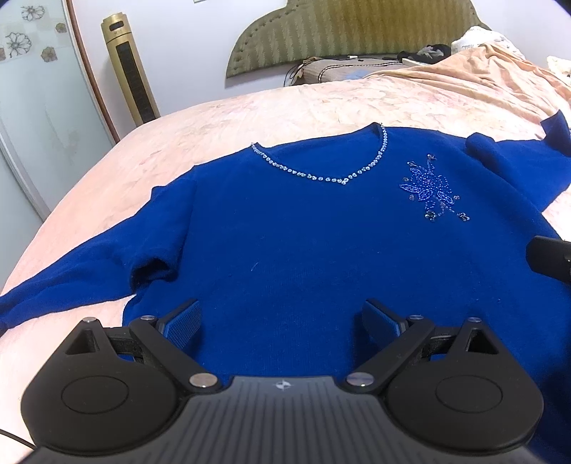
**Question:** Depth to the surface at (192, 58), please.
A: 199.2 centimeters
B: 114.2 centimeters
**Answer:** B: 114.2 centimeters

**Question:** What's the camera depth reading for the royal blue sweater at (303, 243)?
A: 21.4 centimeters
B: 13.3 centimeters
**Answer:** A: 21.4 centimeters

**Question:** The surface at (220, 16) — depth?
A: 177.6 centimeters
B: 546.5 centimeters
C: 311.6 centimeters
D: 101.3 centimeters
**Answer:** D: 101.3 centimeters

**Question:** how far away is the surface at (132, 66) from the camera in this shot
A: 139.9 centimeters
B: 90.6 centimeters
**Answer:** B: 90.6 centimeters

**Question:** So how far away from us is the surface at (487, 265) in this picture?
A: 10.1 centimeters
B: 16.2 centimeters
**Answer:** B: 16.2 centimeters

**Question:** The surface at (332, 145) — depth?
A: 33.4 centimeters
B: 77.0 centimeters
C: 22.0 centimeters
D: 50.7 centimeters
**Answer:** A: 33.4 centimeters

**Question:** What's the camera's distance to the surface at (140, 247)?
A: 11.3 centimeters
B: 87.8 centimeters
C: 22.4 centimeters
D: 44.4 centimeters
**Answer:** C: 22.4 centimeters

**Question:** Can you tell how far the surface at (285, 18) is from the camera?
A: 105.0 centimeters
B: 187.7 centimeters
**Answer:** A: 105.0 centimeters

